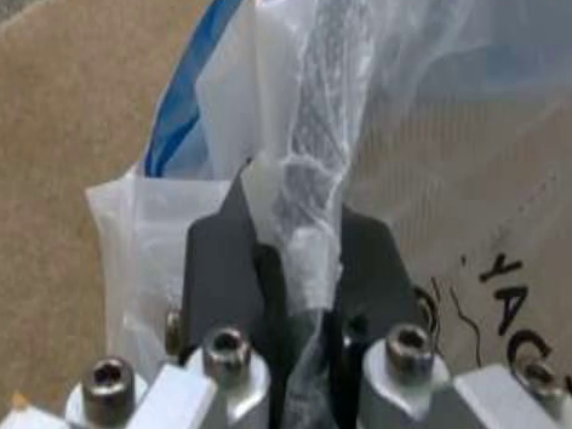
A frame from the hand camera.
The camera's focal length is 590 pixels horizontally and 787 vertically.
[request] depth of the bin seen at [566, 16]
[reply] About 0.194 m from the camera.
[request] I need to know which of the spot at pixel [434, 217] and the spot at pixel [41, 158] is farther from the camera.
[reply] Looks like the spot at pixel [41, 158].
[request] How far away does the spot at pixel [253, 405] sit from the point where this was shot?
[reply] 0.094 m from the camera.
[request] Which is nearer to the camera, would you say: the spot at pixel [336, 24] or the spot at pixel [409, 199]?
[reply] The spot at pixel [336, 24] is closer.
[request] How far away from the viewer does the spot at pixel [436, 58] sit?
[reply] Estimated at 0.190 m.
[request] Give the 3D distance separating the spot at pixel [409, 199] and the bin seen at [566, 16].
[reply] Best guess: 0.066 m.
